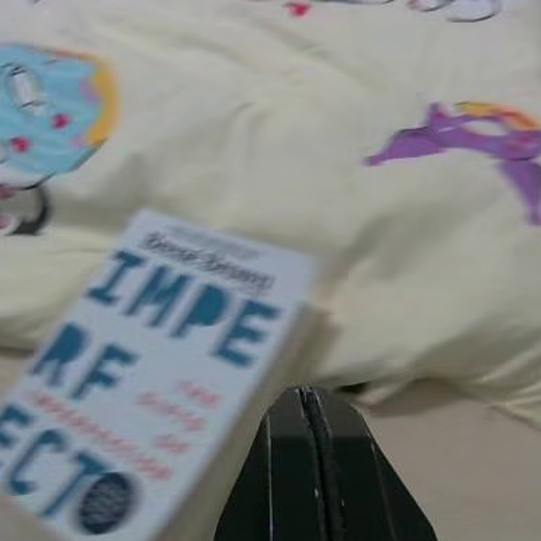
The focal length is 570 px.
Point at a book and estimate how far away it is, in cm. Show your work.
Pixel: (144, 384)
Edge pixels: (57, 537), (249, 239)
Apparent span = sqrt((249 - 57)^2 + (537 - 239)^2) = 354 px
Actual span ≈ 19.8 cm
Distance = focal length * actual span / apparent span = 570 * 19.8 / 354 = 31.9 cm
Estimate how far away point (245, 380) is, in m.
0.30
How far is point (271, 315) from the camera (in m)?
0.32
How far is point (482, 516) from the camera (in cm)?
35.0
